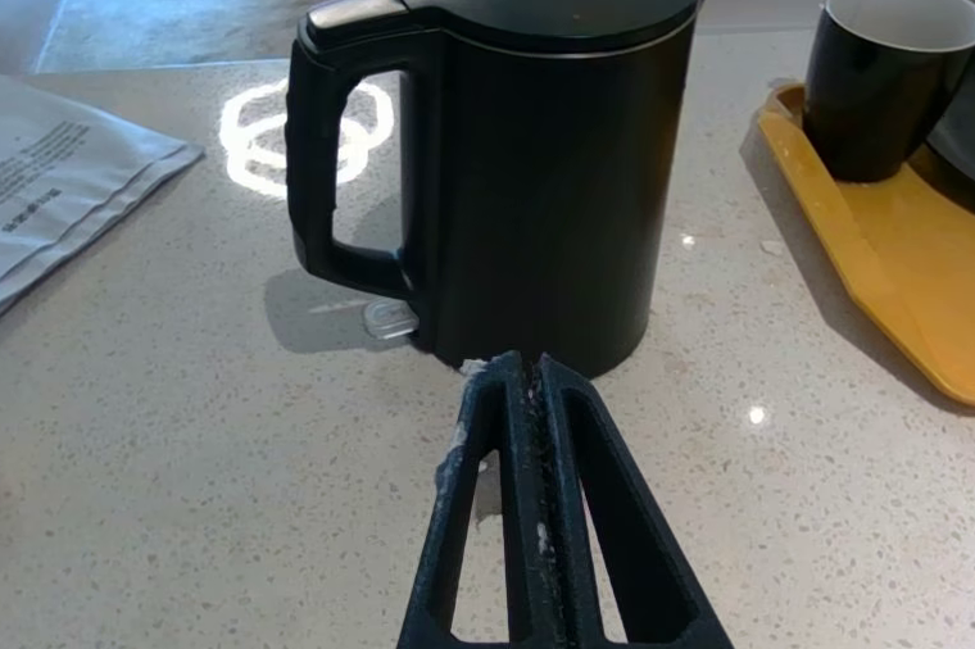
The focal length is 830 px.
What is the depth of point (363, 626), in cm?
35.0
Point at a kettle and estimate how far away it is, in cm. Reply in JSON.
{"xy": [540, 144], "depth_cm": 33.0}
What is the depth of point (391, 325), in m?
0.457
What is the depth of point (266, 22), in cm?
234.4
